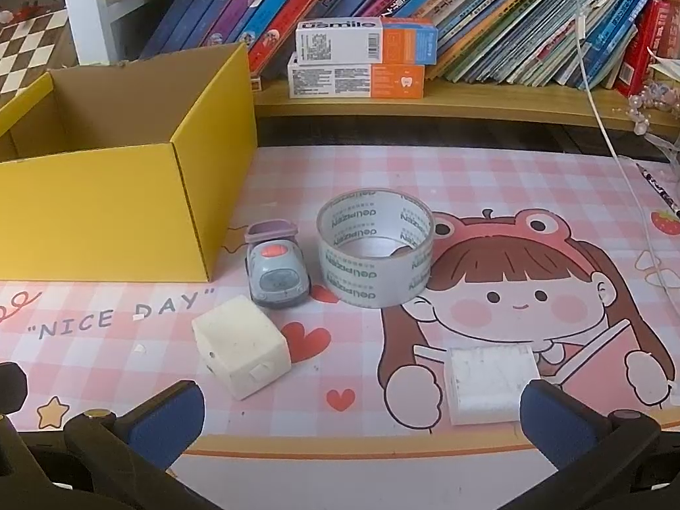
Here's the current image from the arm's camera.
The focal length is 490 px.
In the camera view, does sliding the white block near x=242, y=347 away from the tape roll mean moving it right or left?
Left
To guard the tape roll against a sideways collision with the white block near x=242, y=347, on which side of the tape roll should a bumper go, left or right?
Left
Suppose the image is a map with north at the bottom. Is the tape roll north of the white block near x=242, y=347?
No
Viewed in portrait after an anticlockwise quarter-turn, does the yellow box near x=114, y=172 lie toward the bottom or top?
Bottom
